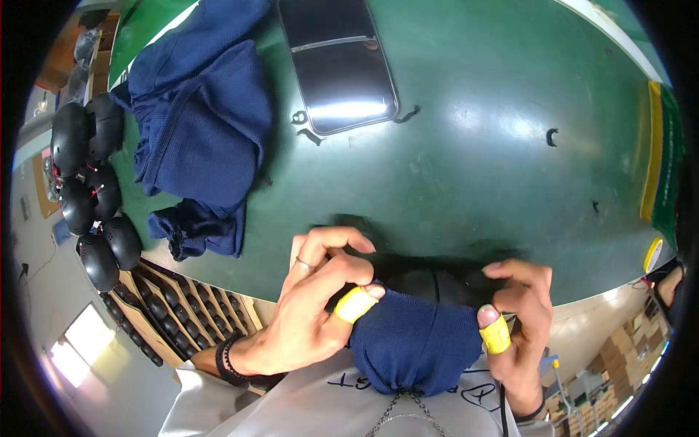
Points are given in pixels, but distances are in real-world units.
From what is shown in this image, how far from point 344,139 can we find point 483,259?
18.3cm

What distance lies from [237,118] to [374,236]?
16.3 cm

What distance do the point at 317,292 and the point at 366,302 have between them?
1.68 inches

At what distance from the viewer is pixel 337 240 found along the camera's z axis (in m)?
0.179

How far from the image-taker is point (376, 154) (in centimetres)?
18.2

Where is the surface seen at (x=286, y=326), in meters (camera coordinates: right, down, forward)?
(-0.054, 0.094, 0.158)

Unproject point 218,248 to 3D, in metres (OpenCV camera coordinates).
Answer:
(-0.168, 0.048, 0.242)

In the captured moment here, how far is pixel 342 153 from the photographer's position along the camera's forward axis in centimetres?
18.6

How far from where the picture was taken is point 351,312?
16.9 centimetres

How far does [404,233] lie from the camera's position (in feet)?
0.677

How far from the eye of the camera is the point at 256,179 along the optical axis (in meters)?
0.213

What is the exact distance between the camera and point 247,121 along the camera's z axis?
0.150m

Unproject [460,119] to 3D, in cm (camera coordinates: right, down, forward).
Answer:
(17.7, -15.0, 31.6)

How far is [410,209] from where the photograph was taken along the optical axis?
0.194m

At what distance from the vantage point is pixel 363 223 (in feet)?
0.701
